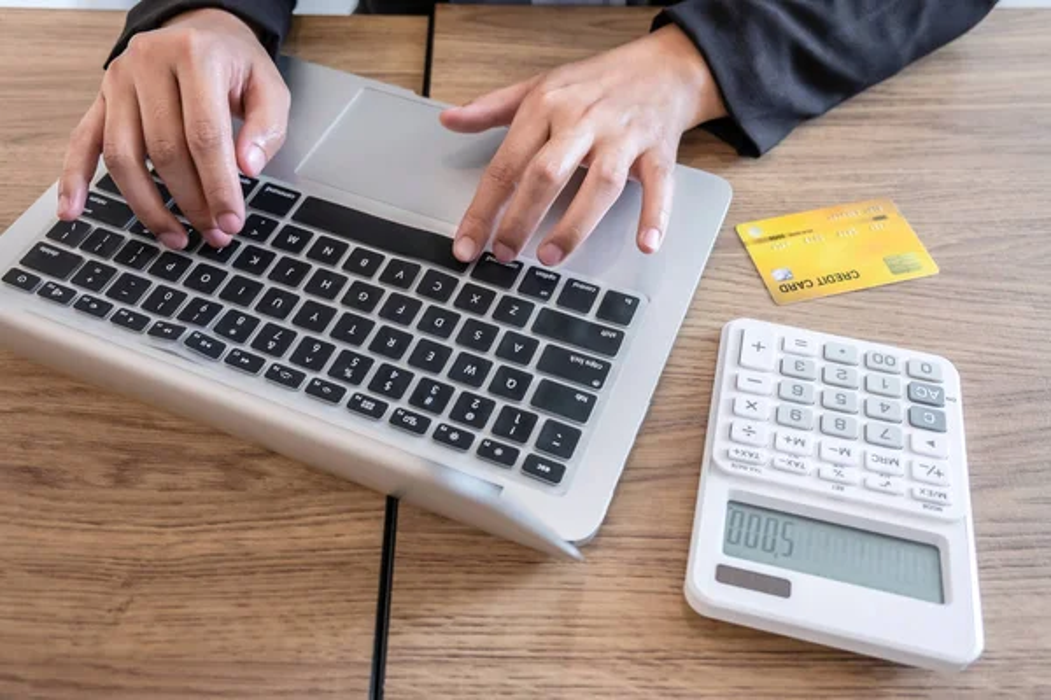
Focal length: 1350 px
**I'd like the real length of the gold credit card seen at (834, 251), please.**
78 mm

**I'd like the real length of the calculator display screen, please.**
84 mm

**I'd like the real length of the keyboard key seen at (379, 233), please.**
79 mm

